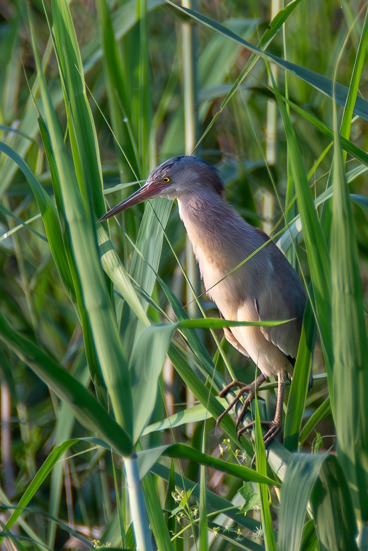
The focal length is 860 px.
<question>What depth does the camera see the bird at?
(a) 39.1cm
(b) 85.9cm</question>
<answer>b</answer>
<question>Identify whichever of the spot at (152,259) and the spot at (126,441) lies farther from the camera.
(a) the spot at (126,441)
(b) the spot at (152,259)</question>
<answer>b</answer>
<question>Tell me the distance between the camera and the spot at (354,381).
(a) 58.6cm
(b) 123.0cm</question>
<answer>a</answer>
